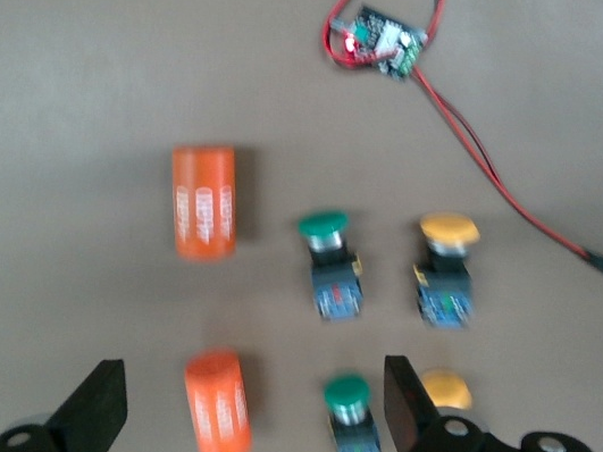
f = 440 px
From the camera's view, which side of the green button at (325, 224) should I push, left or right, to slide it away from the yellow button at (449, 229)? right
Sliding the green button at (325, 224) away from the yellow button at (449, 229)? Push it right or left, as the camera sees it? left
